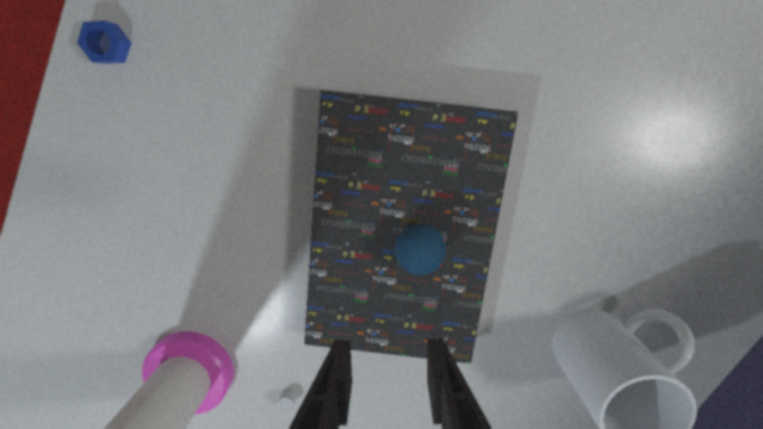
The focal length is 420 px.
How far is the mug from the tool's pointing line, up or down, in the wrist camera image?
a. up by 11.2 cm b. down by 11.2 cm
b. down by 11.2 cm
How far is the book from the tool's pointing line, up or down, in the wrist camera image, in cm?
Up by 1.8 cm
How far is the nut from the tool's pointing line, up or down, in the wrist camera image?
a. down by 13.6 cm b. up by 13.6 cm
b. up by 13.6 cm
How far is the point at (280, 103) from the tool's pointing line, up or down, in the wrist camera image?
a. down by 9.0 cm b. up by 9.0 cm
b. up by 9.0 cm
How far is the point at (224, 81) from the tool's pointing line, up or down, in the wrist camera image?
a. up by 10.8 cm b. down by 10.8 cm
a. up by 10.8 cm
